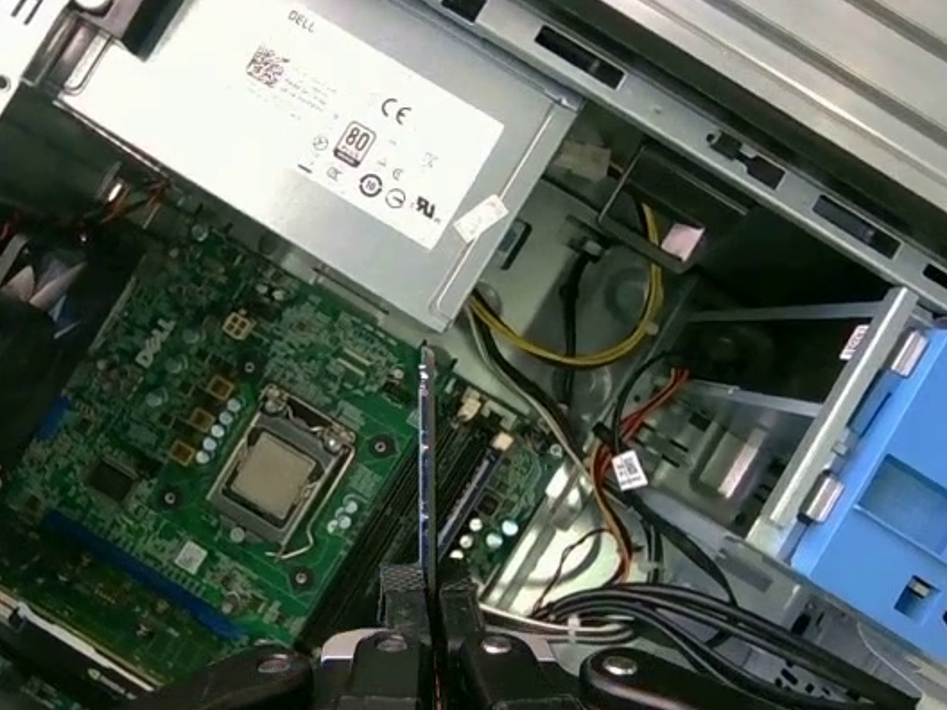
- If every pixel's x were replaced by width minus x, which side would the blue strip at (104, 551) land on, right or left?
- Right
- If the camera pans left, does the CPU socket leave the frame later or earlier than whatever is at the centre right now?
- Later
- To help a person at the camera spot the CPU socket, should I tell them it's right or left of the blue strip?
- Right
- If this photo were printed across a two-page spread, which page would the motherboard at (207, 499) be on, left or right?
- Left
